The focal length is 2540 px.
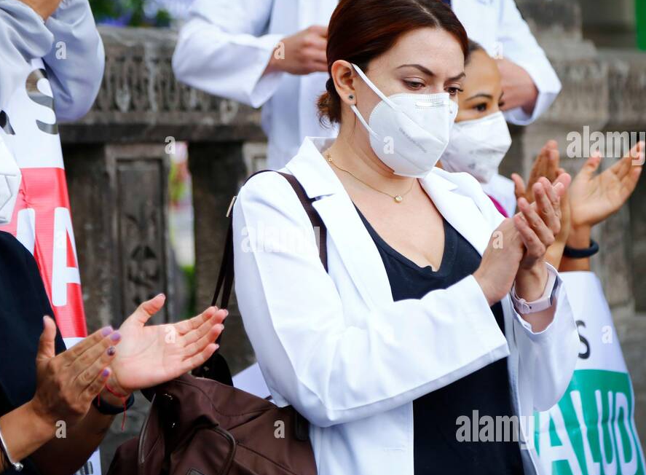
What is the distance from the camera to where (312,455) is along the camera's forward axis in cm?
530

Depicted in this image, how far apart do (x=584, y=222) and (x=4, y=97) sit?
6.15ft

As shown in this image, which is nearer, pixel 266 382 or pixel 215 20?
pixel 266 382

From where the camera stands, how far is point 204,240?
916 cm

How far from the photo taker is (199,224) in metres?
9.22

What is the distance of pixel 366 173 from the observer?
5.88 metres

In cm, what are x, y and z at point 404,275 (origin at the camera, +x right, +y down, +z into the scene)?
(18, 8, 554)

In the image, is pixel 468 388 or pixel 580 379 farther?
pixel 580 379

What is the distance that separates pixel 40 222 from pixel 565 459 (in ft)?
5.73

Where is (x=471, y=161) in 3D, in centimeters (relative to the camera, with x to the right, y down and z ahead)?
(43, -22, 743)

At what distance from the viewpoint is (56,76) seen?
275 inches

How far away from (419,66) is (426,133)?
0.52 ft

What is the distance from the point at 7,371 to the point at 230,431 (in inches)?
19.6

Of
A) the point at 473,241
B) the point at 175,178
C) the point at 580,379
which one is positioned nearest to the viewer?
the point at 473,241

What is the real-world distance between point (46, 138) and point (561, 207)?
1.44 m

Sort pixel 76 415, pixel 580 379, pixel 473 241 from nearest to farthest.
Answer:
1. pixel 76 415
2. pixel 473 241
3. pixel 580 379

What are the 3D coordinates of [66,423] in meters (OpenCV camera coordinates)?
(-0.52, 0.37, 5.10)

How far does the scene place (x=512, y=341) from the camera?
575cm

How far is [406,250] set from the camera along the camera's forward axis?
5676 mm

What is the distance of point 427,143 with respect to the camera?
5.73 metres

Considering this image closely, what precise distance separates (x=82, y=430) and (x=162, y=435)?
0.94 feet

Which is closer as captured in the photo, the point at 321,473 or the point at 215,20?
the point at 321,473

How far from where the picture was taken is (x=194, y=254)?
9.16 meters
